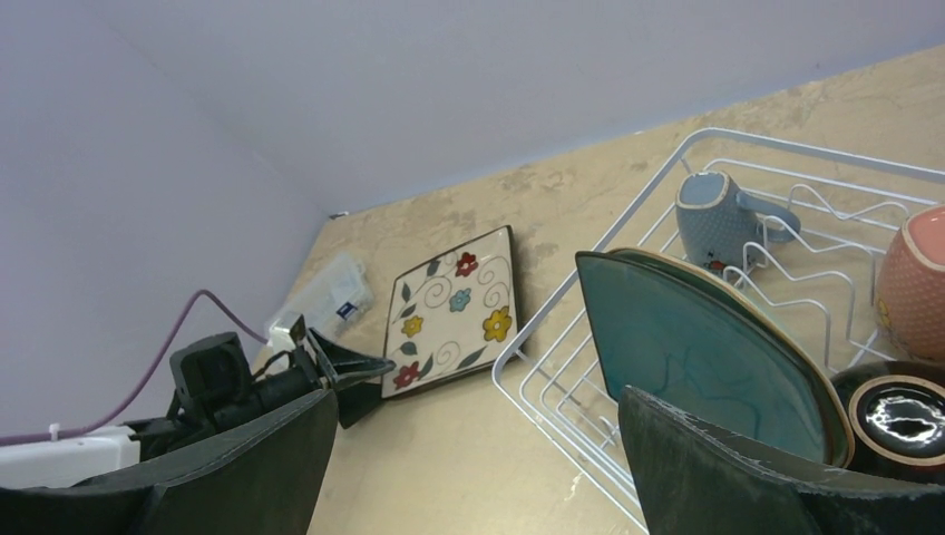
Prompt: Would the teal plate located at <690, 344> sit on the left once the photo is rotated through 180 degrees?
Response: yes

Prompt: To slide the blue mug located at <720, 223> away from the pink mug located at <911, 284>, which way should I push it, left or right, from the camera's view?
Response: left

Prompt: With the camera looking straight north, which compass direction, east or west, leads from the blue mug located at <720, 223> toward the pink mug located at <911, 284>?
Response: east

